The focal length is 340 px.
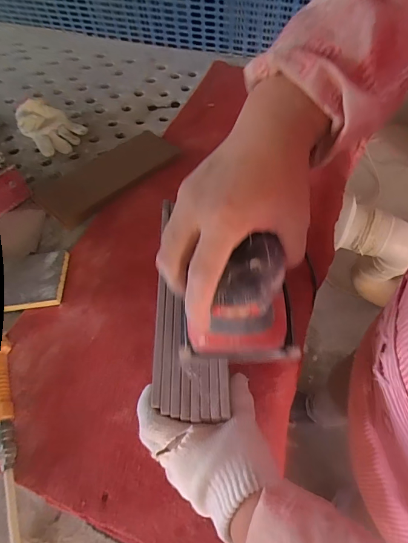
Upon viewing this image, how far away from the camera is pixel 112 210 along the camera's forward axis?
616 millimetres

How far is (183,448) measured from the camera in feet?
0.99

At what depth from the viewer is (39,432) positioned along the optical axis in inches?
16.25

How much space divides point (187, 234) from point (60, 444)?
1.061ft

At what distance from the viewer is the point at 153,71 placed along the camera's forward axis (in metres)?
0.92

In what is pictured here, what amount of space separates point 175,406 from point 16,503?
0.23 m

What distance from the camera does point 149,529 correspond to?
358 millimetres

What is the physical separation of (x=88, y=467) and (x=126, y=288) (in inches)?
9.77

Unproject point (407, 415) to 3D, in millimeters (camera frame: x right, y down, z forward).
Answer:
(176, 125, 298)

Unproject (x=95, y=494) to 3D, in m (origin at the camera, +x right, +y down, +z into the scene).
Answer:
(-0.119, 0.246, 0.377)

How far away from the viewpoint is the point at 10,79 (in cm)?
93.9

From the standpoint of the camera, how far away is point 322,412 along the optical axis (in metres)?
0.99

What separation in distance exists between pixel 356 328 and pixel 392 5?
112.3cm

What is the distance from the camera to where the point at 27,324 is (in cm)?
50.3

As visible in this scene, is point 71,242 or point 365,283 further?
point 365,283

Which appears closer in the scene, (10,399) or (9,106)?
(10,399)

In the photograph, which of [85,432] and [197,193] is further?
[85,432]

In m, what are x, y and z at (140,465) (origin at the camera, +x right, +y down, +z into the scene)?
(-0.073, 0.223, 0.395)

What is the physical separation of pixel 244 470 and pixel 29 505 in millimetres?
267

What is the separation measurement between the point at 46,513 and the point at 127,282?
307 millimetres

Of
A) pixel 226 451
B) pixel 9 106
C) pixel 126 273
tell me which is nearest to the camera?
pixel 226 451

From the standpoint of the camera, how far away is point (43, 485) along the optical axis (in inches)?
15.14

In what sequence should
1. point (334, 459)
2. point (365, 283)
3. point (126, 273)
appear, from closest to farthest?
point (126, 273)
point (334, 459)
point (365, 283)
